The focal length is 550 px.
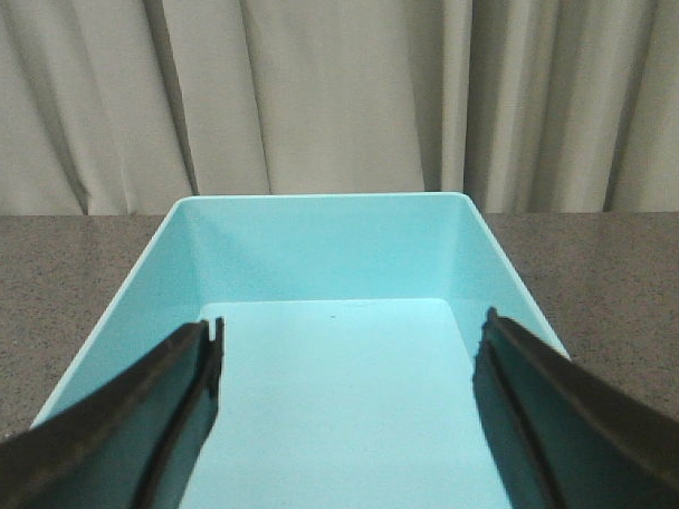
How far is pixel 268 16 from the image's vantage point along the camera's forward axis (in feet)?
1.860

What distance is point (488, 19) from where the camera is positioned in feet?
1.933

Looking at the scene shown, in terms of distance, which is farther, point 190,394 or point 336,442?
point 336,442

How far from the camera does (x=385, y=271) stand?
481 mm

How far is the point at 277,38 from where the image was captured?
0.577m

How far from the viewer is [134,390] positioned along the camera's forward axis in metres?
0.083

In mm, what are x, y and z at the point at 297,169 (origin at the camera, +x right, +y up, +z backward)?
(-50, 101, -645)

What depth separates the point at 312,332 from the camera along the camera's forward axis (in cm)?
45.4

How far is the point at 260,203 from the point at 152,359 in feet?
1.198

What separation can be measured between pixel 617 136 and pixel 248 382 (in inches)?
20.08

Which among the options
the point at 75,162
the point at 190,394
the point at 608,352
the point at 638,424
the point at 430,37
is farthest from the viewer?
the point at 75,162

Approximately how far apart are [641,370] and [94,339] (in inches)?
14.68

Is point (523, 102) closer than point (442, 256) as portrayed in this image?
No

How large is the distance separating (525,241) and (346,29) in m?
0.297

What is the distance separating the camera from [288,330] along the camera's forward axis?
1.496 ft

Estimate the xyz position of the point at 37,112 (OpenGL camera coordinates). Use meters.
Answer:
(-0.334, 0.158, -0.607)

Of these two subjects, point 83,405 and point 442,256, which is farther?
point 442,256

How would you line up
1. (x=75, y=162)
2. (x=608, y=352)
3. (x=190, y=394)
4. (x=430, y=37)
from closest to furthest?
(x=190, y=394) → (x=608, y=352) → (x=430, y=37) → (x=75, y=162)

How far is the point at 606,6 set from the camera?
1.854ft

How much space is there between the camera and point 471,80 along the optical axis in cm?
62.3

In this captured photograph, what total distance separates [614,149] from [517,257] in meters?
0.215

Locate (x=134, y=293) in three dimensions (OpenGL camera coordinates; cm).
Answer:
(-12.6, -2.3, -34.0)

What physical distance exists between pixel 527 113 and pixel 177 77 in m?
0.401
